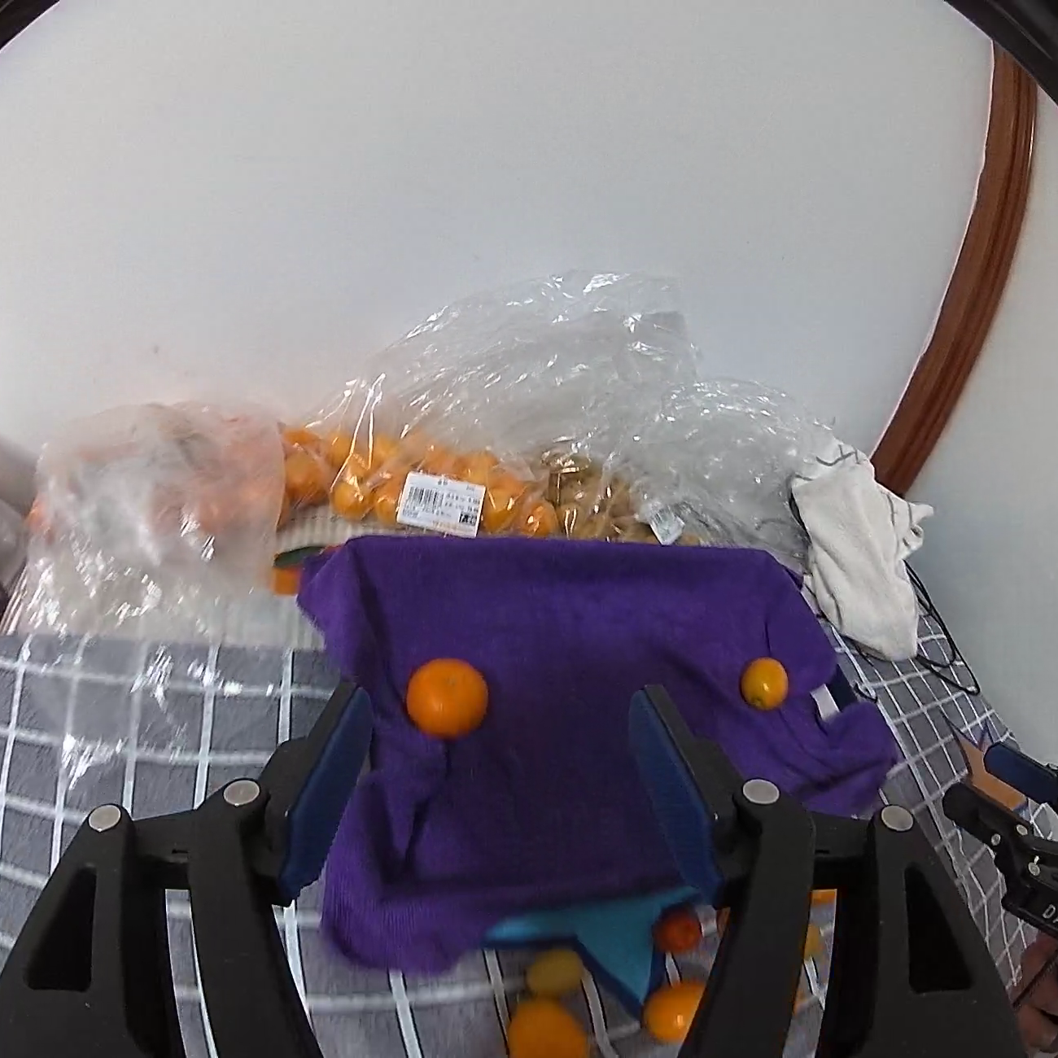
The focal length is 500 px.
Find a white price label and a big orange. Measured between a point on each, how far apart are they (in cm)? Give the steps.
White price label: at (443, 504), depth ≈ 34.7 cm
Big orange: at (448, 696), depth ≈ 23.2 cm
Difference in the image plane ≈ 10.6 cm
Depth difference = 34.7 - 23.2 = 11.5 cm
Total distance = sqrt(difference in the image plane^2 + depth difference^2) = sqrt(10.6^2 + 11.5^2) = 15.6 cm
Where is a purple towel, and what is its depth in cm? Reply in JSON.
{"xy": [529, 813], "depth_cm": 22.2}
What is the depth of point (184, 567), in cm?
23.9
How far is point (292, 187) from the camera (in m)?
0.257
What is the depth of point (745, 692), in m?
0.290
